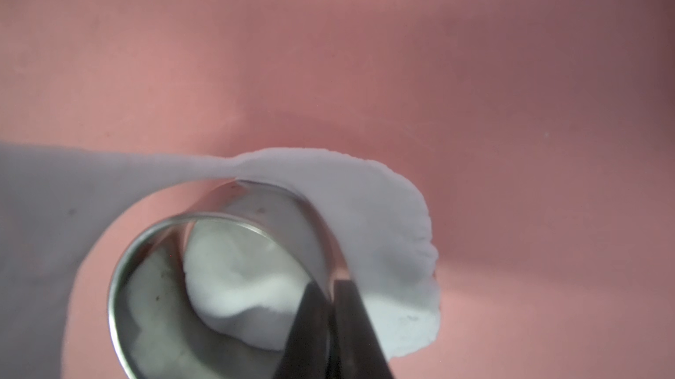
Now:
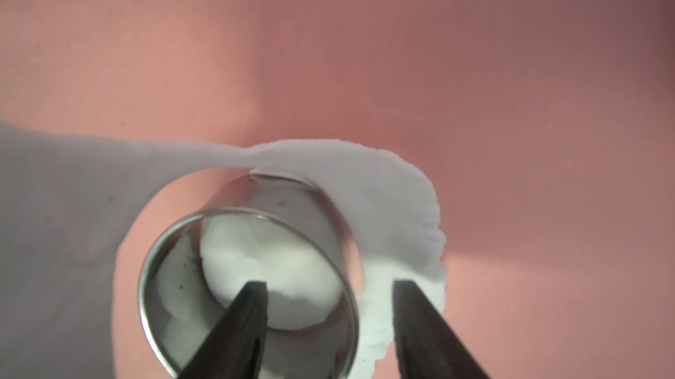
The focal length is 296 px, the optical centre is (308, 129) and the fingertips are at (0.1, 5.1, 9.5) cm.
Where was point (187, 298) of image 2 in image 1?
[163, 310]
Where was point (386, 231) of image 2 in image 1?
[375, 244]
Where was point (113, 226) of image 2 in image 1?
[73, 242]
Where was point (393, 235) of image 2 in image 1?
[382, 250]
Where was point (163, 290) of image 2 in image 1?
[135, 301]
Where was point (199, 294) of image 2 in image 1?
[177, 306]
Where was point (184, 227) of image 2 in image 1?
[159, 233]
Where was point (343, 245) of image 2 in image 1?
[329, 258]
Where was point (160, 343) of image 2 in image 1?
[130, 357]
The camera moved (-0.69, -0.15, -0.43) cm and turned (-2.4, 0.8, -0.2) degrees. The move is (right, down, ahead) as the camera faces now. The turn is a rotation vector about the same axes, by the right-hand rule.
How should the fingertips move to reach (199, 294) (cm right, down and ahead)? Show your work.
In image 1: (177, 306)
Lens distortion: small
With the camera's turn undone = (177, 306) rotated by (2.4, -0.8, 0.2) degrees = (175, 290)
Disparity in x = 175 - 199 = -24 px
Pixels from centre = 175 - 308 = -133 px
Depth = (focal length * move right - pixels from centre * move ahead) / disparity = (296 * (-0.69) - (-133) * (-0.43)) / (-24) = (-204.24 - 57.19) / (-24) = -261.43 / (-24) = 10.9 cm
Right of the camera: about -4.0 cm
Down from the camera: about 5.7 cm
Offset = (right, down, depth) - fingertips = (-4.0, 5.7, 10.9) - (0.1, 5.1, 9.5) = (-4.1, 0.6, 1.4) cm
Between the fingers? maybe
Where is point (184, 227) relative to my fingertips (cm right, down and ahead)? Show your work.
In image 1: (159, 233)
Lens distortion: small
With the camera's turn undone = (159, 233) rotated by (2.4, -0.8, 0.2) degrees = (156, 219)
Disparity in x = 156 - 184 = -28 px
Pixels from centre = 156 - 308 = -152 px
Depth = (focal length * move right - pixels from centre * move ahead) / disparity = (296 * (-0.69) - (-152) * (-0.43)) / (-28) = (-204.24 - 65.36) / (-28) = -269.6 / (-28) = 9.6 cm
Right of the camera: about -4.0 cm
Down from the camera: about 3.0 cm
Offset = (right, down, depth) - fingertips = (-4.0, 3.0, 9.6) - (0.1, 5.1, 9.5) = (-4.1, -2.1, 0.1) cm
Between the fingers? no
